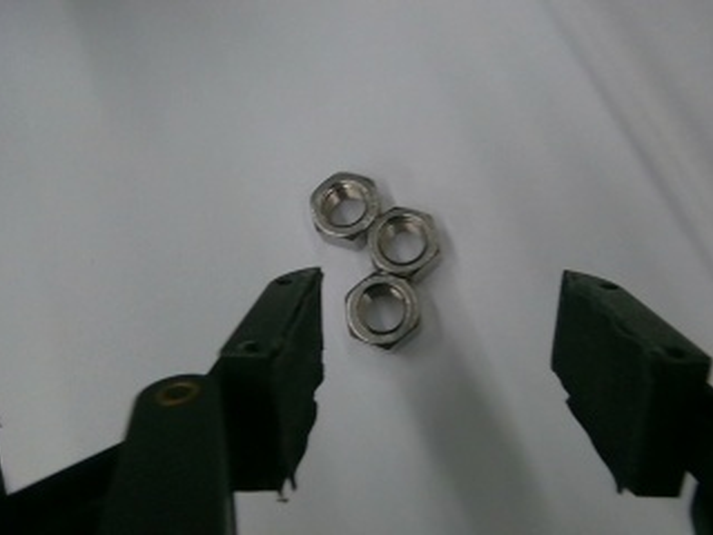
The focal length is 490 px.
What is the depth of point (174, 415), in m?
0.062
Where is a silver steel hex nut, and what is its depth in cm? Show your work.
Position in the image: (379, 284)
Opposite edges: (383, 275), (383, 348)
Size in the image = 348 - 275 = 73 px
Real size ≈ 2.2 cm
Distance from the camera = focal length * real size / size in the image = 490 * 2.2 / 73 = 14.8 cm
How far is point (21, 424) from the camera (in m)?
0.159
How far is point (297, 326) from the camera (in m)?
0.082
